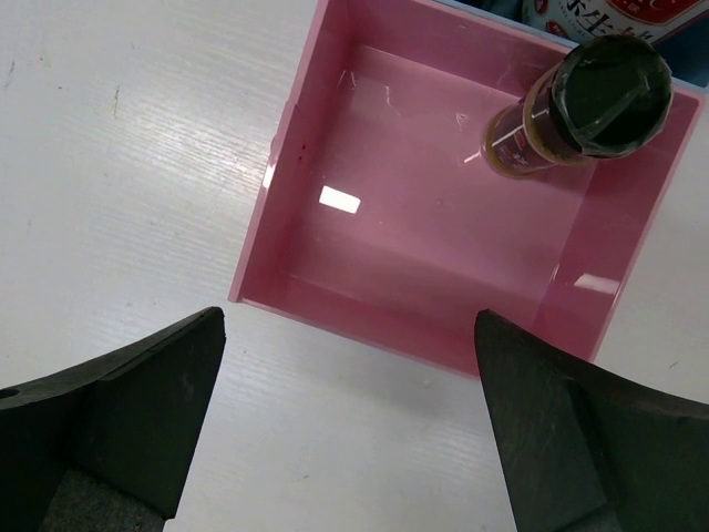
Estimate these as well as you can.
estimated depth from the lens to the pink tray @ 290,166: 210 mm
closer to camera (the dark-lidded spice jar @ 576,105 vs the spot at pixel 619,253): the dark-lidded spice jar @ 576,105
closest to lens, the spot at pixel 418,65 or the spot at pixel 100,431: the spot at pixel 100,431
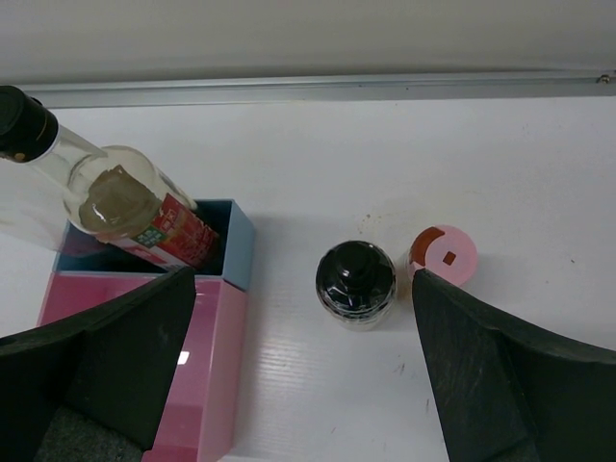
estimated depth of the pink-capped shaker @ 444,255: 270 mm
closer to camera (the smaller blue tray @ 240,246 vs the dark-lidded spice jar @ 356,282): the dark-lidded spice jar
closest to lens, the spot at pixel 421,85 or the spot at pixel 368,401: the spot at pixel 368,401
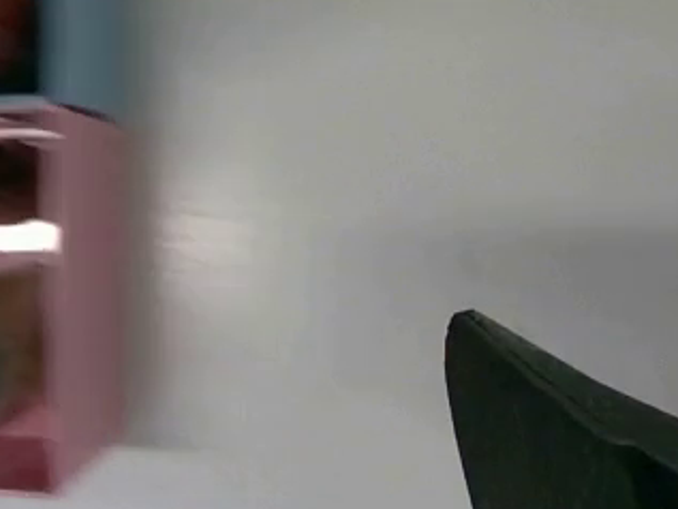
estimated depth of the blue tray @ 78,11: 324 mm
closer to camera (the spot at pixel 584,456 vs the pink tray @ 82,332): the spot at pixel 584,456
